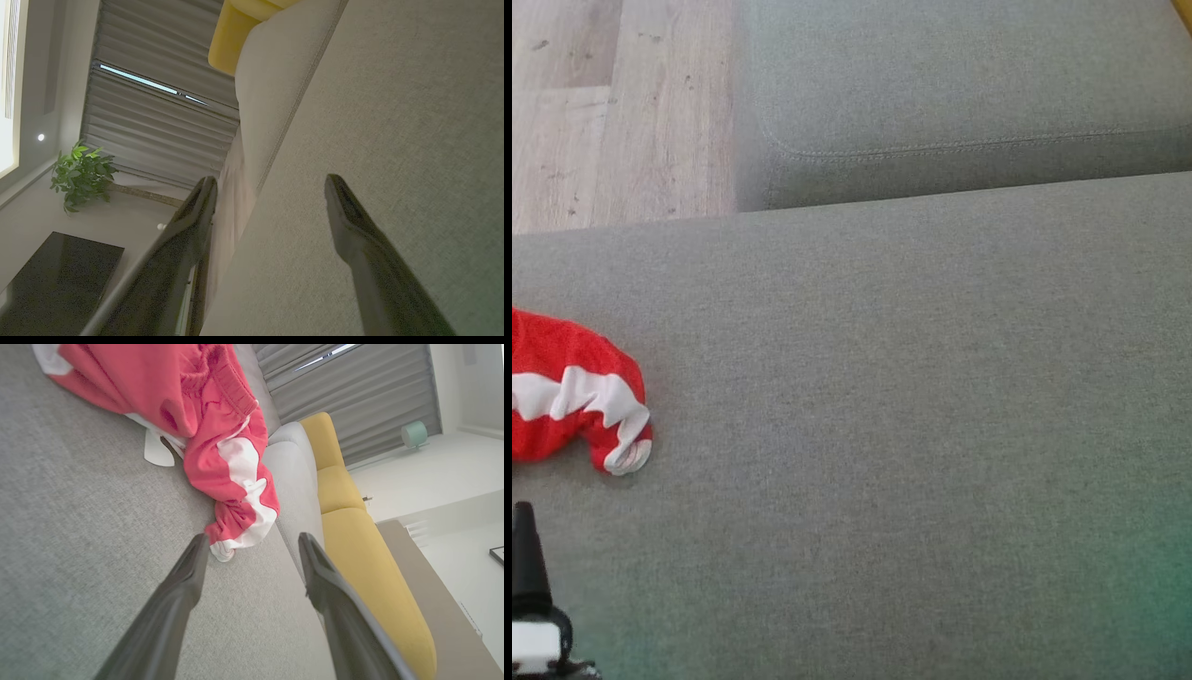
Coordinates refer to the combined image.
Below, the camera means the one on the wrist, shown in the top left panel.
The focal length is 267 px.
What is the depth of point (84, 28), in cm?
312.6
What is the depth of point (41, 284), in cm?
216.1
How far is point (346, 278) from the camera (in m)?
0.194
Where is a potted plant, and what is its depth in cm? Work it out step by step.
Location: (83, 177)
Opposite edges: (58, 193), (113, 158)
Size in pixels = √((113 − 58)² + (193 − 158)²) = 65 px
Real size ≈ 76.4 cm
Distance = focal length × real size / size in pixels = 267 × 76.4 / 65 = 313.8 cm
